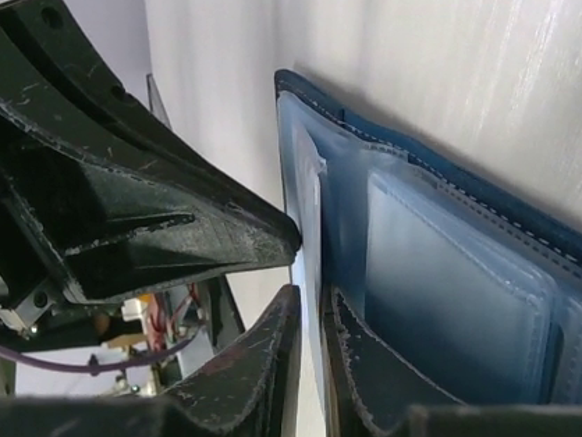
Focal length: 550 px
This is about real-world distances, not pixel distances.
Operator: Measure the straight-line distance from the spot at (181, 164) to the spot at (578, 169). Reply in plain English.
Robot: Close to 133 millimetres.
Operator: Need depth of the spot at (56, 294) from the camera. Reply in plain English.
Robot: It's roughly 204 millimetres from the lens.
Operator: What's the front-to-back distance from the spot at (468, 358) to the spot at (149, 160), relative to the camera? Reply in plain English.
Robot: Around 81 millimetres, I think.
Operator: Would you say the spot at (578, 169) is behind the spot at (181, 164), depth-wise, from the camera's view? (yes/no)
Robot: no
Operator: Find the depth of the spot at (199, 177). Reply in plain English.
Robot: Its depth is about 184 millimetres.
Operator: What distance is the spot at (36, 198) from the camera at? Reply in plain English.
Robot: It's about 184 millimetres away.
